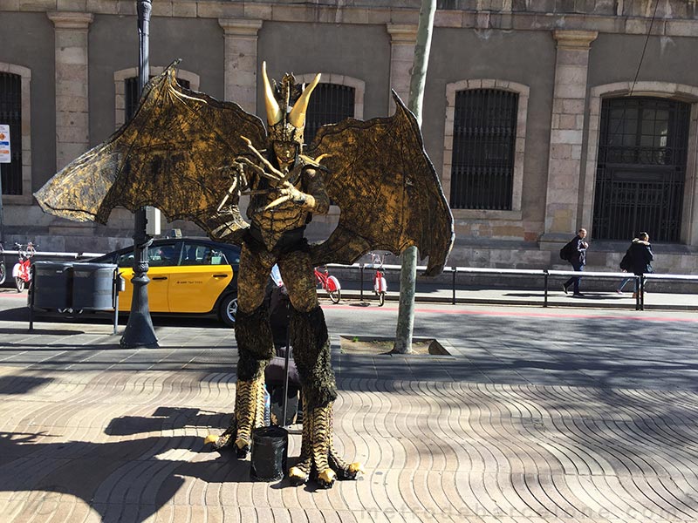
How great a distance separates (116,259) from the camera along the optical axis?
10789mm

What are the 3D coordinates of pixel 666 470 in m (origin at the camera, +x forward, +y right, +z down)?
(4.67, 2.48, 1.64)

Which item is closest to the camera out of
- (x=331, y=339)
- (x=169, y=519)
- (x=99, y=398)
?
(x=169, y=519)

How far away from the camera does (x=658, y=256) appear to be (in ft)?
56.9

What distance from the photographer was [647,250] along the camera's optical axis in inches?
614

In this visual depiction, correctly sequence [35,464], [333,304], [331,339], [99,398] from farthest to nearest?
[333,304] → [331,339] → [99,398] → [35,464]

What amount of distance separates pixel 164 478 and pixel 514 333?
790 cm

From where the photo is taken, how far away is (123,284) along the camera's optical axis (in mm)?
9391

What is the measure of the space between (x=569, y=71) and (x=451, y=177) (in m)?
4.41

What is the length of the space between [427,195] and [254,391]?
202 centimetres

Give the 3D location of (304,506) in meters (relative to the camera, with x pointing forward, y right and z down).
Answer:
(3.90, -0.29, 1.60)

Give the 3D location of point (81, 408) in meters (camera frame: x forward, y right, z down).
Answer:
(5.64, -2.53, 1.39)

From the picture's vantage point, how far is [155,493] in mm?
3984

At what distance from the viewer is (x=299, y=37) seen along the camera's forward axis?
56.2 feet

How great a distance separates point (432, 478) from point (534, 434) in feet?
4.78

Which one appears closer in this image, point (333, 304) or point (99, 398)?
point (99, 398)

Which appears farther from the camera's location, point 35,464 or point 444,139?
point 444,139

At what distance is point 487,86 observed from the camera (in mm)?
17203

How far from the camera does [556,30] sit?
663 inches

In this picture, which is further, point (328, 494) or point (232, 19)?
point (232, 19)

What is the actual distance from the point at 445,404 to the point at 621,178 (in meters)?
14.5

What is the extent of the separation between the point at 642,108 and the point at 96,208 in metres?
17.8

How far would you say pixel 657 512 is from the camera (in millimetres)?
3984
